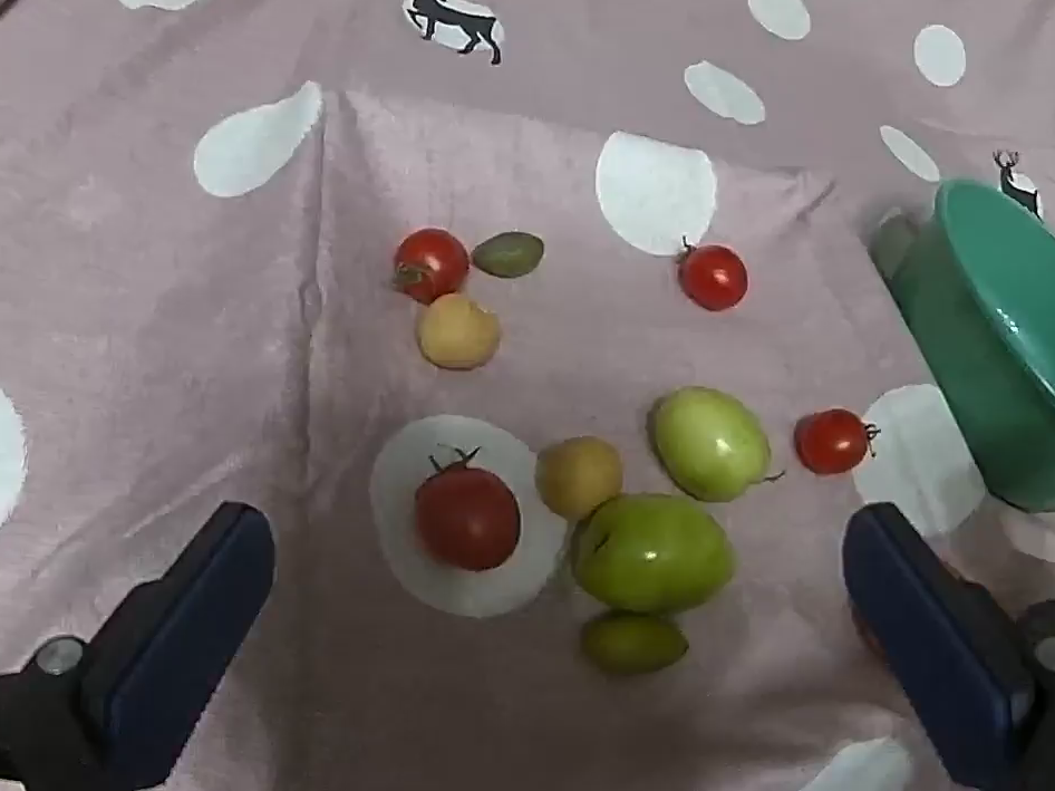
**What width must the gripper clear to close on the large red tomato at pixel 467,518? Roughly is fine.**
About 3cm, judging by the image.

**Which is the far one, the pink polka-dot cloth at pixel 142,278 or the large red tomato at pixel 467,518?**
My answer is the pink polka-dot cloth.

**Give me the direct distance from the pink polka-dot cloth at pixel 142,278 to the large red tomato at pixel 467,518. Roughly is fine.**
That's roughly 15cm.

